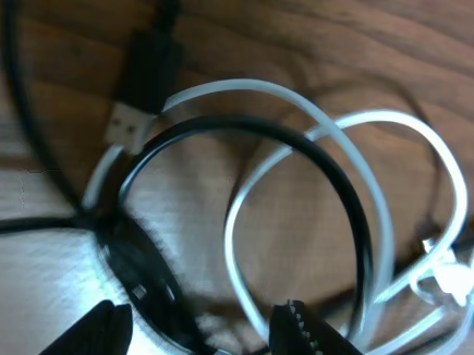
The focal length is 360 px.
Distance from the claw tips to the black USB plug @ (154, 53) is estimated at 76 millimeters.
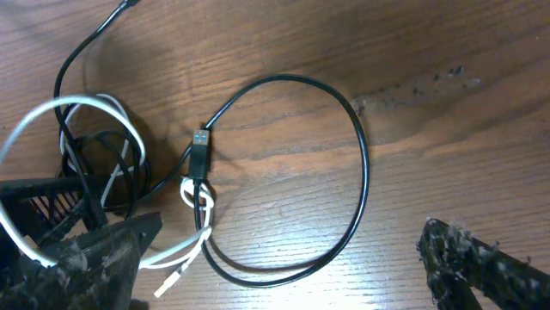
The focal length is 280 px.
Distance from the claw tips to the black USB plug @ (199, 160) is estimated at 149 millimeters.
